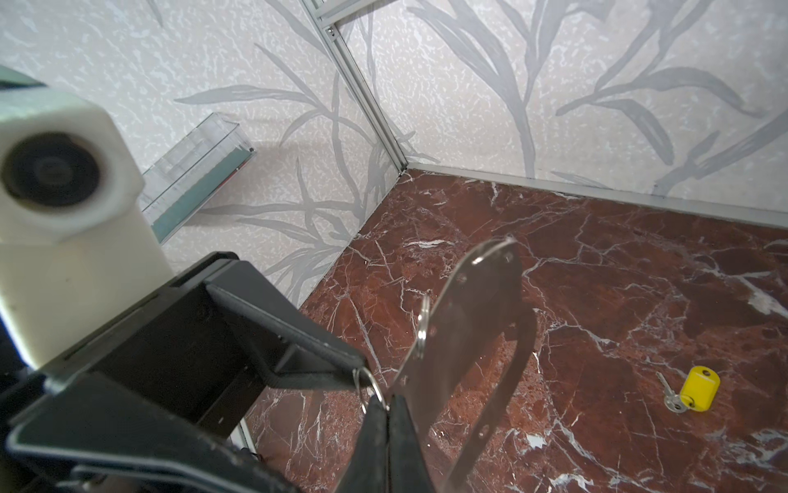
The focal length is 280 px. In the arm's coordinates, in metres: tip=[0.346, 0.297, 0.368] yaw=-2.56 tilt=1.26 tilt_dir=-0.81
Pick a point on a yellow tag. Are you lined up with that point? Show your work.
Yellow tag: pixel (702, 384)
Going straight down, the gripper lands at: (527, 485)
Gap right in the picture ≈ 0.205 m
Gap up in the picture ≈ 0.073 m
Picture right, in the arm's axes = (cos(yaw), sin(yaw)) = (cos(-2.56), sin(-2.56)) = (-0.836, -0.549)
Picture up, in the arm's axes = (-sin(yaw), cos(yaw)) = (0.549, -0.836)
Move = gap right × picture right + gap up × picture up = 0.205 × (-0.836, -0.549) + 0.073 × (0.549, -0.836) = (-0.131, -0.174) m
Target = tip + move = (0.346, 0.297) + (-0.131, -0.174) = (0.215, 0.123) m
Distance to move = √((-0.131)² + (-0.174)²) = 0.218 m
Lined up (within 0.02 m)? 0.218 ≥ 0.02, so no
